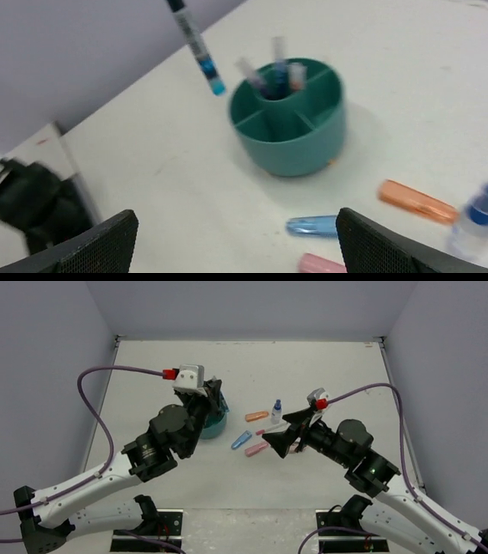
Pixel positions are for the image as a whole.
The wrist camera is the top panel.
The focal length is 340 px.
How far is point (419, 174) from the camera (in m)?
0.415
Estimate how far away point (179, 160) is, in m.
0.553
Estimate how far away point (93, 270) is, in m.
0.104
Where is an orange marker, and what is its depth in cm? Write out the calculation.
Location: (417, 201)
Opposite edges: (413, 213), (422, 192)
Size in pixels = sqrt((422 - 413)**2 + (213 - 192)**2) = 23 px
Actual size ~ 2.6 cm
Distance = focal length * actual size / size in pixels = 340 * 2.6 / 23 = 38.4 cm
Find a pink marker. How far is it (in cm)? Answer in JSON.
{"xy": [325, 270], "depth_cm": 37.3}
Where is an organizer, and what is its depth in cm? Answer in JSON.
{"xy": [294, 151], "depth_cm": 39.8}
